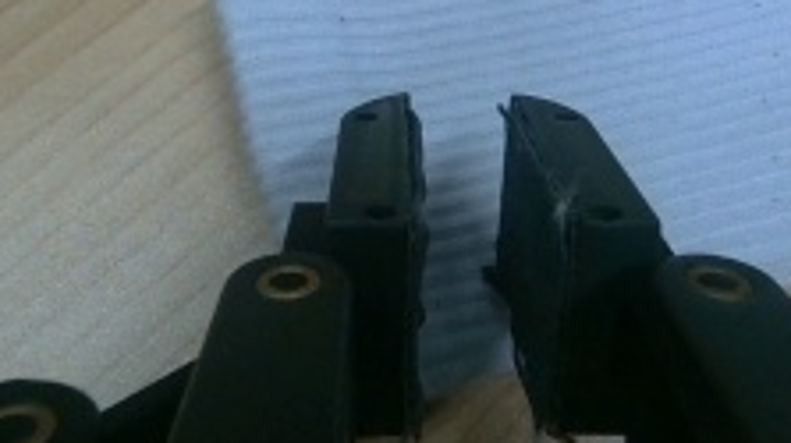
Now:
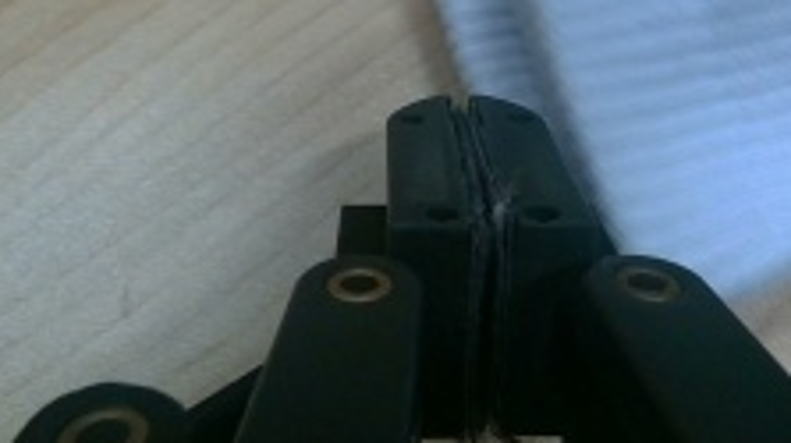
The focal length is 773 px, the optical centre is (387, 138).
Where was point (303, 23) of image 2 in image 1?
[138, 123]
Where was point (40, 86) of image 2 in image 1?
out of view
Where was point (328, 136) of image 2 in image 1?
[163, 238]
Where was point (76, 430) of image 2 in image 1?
on the gripper
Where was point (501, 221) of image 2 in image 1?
on the gripper
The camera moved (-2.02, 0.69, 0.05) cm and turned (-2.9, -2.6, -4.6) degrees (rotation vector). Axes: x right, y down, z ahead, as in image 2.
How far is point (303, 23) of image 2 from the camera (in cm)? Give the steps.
Same point in image 1: (138, 123)
Lens distortion: small
Without the rotation = (138, 123) rotated by (2.9, 2.6, 4.6) degrees = (179, 66)
Shift in x = 179 − 303 = -124 px
Pixels from centre = 179 − 387 = -208 px
Depth = (focal length × move right − pixels from centre × move ahead) ÷ shift = (773 × (-2.02) − (-208) × 0.05) ÷ (-124) = (-1561.46 − (-10.4)) ÷ (-124) = -1551.06 ÷ (-124) = 12.5 cm
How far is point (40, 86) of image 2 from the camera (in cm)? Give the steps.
Same point in image 1: out of view, so can't triangulate
Depth by eye ≈ 12.0 cm
